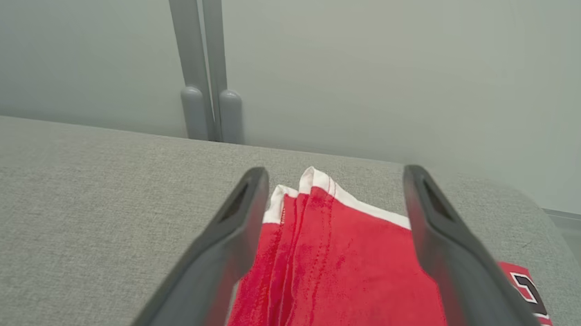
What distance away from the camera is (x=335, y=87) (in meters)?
0.60

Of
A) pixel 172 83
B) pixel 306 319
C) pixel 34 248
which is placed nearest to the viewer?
pixel 306 319

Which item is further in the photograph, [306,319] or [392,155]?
[392,155]

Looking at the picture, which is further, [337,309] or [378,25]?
[378,25]

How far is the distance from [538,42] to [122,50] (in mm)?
680

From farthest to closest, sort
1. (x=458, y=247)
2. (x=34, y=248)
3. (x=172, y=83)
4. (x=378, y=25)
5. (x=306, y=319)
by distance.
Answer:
1. (x=172, y=83)
2. (x=378, y=25)
3. (x=34, y=248)
4. (x=306, y=319)
5. (x=458, y=247)

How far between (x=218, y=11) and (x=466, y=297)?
545 millimetres

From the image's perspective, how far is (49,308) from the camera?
0.24 meters

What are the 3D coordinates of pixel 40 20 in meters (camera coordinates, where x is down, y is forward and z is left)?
(-0.229, 0.563, 0.399)

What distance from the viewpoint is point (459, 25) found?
49.1 cm

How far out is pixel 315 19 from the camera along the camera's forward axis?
0.51 meters

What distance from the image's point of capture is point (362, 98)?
607 mm

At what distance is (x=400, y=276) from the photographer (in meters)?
0.19

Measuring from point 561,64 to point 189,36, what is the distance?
617 mm

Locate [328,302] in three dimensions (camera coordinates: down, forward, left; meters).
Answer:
(0.071, 0.176, -0.020)

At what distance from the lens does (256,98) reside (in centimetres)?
63.7

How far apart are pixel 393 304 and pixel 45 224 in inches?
10.42

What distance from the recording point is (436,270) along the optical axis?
3.14 inches

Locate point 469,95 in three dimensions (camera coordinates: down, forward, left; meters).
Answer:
(-0.120, 0.577, -0.321)

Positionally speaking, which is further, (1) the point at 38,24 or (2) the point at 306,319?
(1) the point at 38,24

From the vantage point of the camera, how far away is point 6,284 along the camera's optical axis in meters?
0.24

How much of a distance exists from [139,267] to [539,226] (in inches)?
14.88

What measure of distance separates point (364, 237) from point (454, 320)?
133 millimetres
